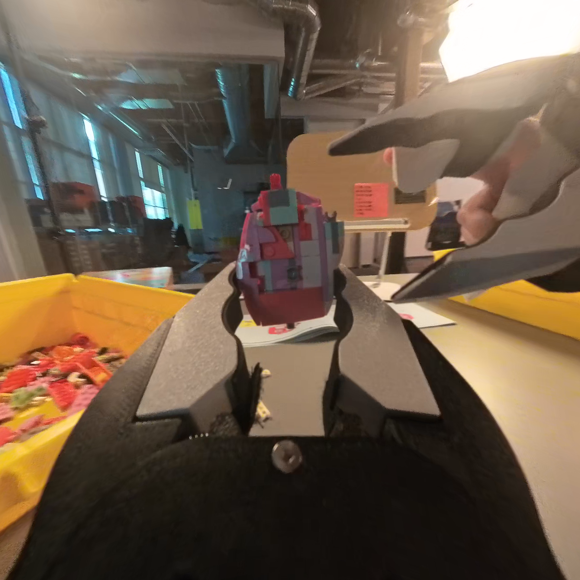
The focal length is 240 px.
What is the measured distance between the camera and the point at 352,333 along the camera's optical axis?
86 millimetres

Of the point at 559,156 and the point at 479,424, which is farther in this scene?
the point at 559,156

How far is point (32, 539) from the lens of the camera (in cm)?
4.3

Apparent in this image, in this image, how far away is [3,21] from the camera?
2.038 ft

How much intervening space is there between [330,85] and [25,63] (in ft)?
12.47

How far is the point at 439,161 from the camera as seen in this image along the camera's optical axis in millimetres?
152

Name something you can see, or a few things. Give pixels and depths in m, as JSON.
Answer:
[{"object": "grey table", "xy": [486, 376], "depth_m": 0.275}]

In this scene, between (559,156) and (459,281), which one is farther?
(559,156)

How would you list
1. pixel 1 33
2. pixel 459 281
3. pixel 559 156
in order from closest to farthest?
1. pixel 459 281
2. pixel 559 156
3. pixel 1 33

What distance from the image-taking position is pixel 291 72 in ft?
9.47

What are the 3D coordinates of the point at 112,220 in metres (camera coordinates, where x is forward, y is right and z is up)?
(3.963, -2.890, 1.134)

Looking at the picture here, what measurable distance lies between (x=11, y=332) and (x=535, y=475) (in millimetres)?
558

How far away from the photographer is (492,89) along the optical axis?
0.12 meters

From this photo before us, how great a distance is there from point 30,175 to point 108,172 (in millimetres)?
1960

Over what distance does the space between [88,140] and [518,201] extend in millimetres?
6351

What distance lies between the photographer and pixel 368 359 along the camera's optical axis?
0.250 feet

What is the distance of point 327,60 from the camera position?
292.1cm

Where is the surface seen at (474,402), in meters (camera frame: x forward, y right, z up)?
(0.064, 0.049, -0.030)
